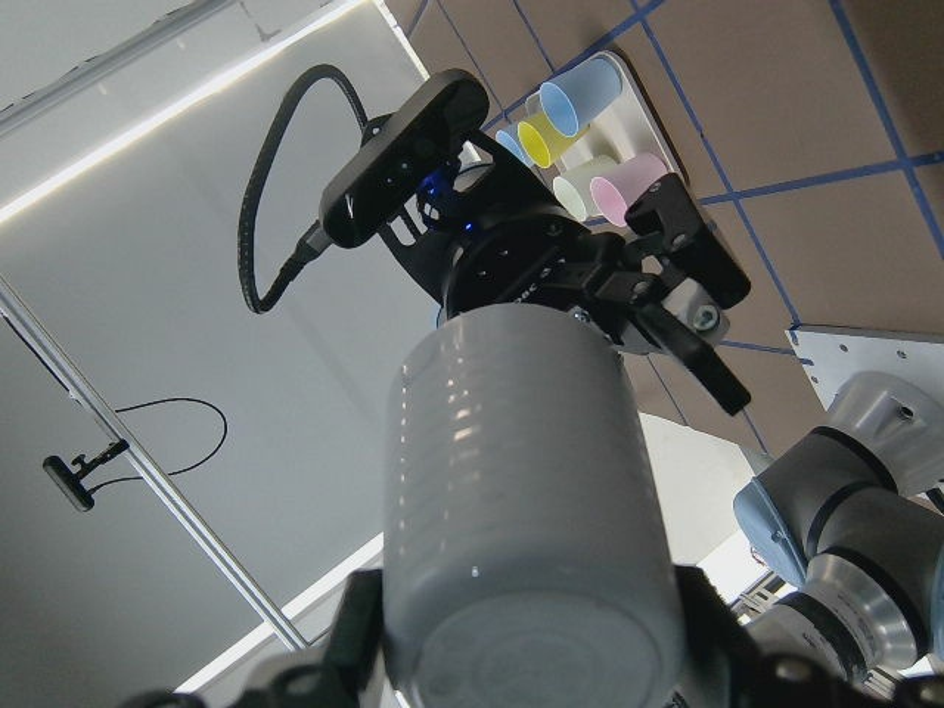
**Question:** the light blue cup @ [575, 96] how wide
Give it in inches.
**Answer:** 2.6 in

**Question:** From end to end, how long is the light blue cup @ [575, 96]? Give it in inches.
**Answer:** 4.1 in

**Question:** Estimate the camera's range to the light blue cup @ [575, 96]. Give it in inches.
**Answer:** 33.4 in

